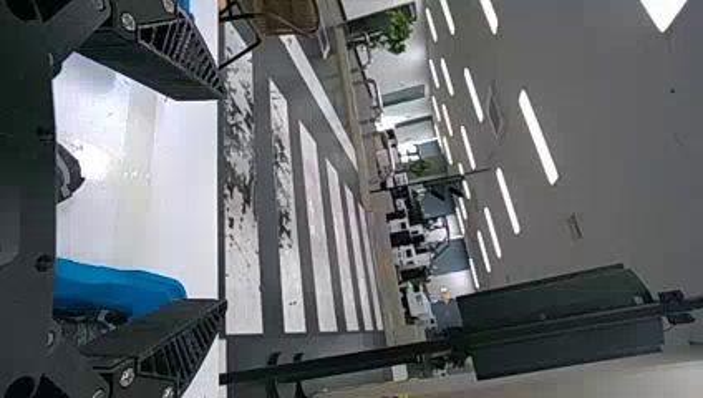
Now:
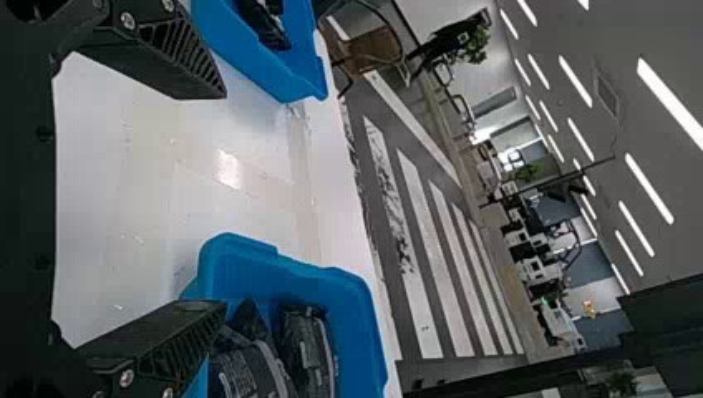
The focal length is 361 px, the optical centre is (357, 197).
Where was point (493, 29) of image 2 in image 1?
[416, 24]
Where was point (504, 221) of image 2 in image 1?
[390, 208]
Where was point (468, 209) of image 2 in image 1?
[359, 192]
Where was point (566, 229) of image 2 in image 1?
[440, 224]
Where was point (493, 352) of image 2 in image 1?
[355, 327]
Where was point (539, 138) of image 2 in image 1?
[436, 138]
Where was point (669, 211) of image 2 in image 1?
[518, 223]
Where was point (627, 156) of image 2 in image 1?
[498, 171]
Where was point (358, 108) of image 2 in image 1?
[266, 70]
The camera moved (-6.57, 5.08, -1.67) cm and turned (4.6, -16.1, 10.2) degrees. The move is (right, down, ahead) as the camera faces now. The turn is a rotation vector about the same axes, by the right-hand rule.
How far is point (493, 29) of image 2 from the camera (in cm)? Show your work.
In image 1: (416, 24)
Lens distortion: small
With the camera's turn undone = (416, 24) rotated by (-4.6, 16.1, -10.2) degrees = (491, 30)
Parallax in x = 491 - 493 = -2 px, too small to triangulate
Estimated depth: about 716.5 cm
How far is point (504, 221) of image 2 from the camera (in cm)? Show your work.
In image 1: (390, 208)
Lens distortion: small
With the camera's turn undone = (390, 208) rotated by (-4.6, 16.1, -10.2) degrees = (502, 223)
Parallax in x = 502 - 504 = -2 px, too small to triangulate
Estimated depth: about 708.0 cm
